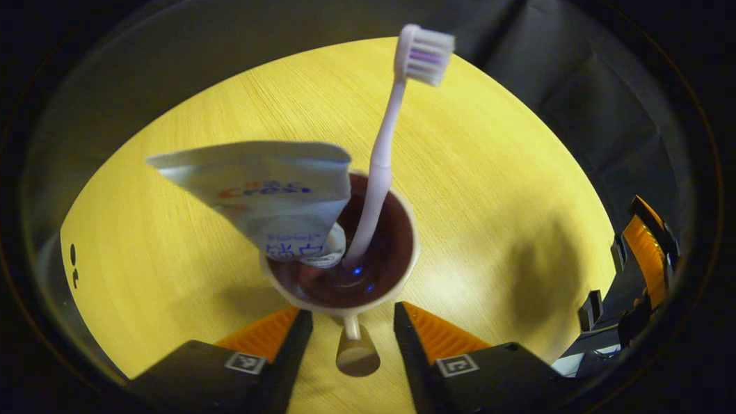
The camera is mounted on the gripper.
Q1. Depth estimate for the point at (471, 311), please.
A1. 6.8 inches

Q2. If I'm looking through this camera, how far away is the point at (369, 94)?
A2. 9.8 inches

Q3. I'd like the distance from the camera to the point at (455, 138).
A3. 9.5 inches

Q4. Depth estimate for the point at (474, 162), please.
A4. 9.1 inches

Q5. How far back from the lens is the point at (434, 189)?
A5. 8.2 inches

Q6. I'd like the distance from the camera to the point at (175, 243).
A6. 6.5 inches

